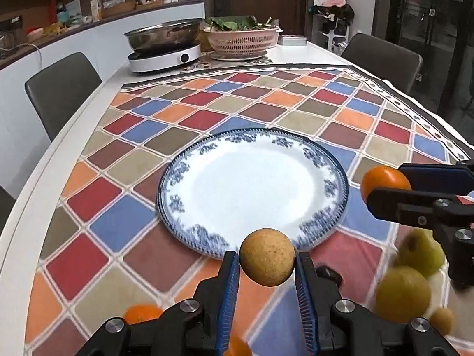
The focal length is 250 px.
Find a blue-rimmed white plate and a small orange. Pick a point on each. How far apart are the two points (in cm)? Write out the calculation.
Blue-rimmed white plate: at (240, 181), depth ~ 29.7 cm
Small orange: at (382, 176), depth ~ 14.6 cm
Gap in the image plane ~ 10.2 cm
Depth gap = 29.7 - 14.6 = 15.1 cm
Distance = sqrt(gap in the image plane**2 + depth gap**2) = sqrt(10.2**2 + 15.1**2) = 18.2 cm
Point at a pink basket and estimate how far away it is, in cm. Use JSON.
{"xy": [245, 42], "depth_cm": 64.6}
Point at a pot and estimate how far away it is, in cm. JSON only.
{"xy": [167, 36], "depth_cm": 59.0}
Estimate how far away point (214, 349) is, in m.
0.064
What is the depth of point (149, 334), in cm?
6.6
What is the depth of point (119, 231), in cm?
24.2
